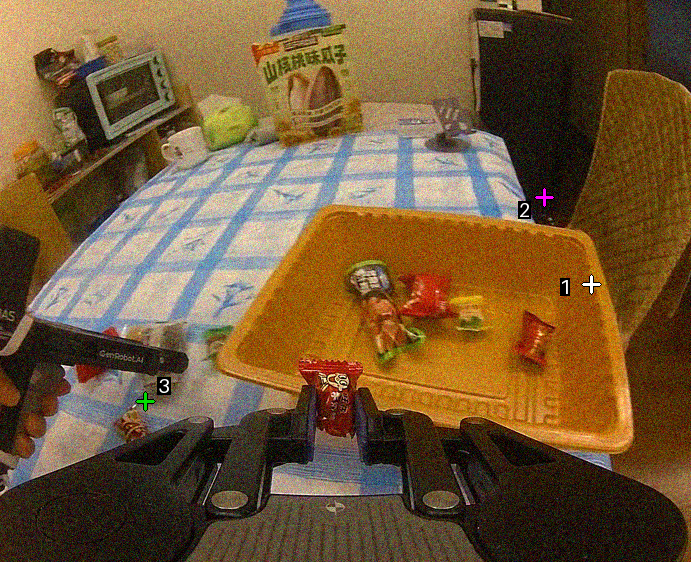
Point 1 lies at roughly 247 mm from the camera.
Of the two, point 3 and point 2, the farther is point 2.
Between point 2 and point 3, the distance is 1221 mm.
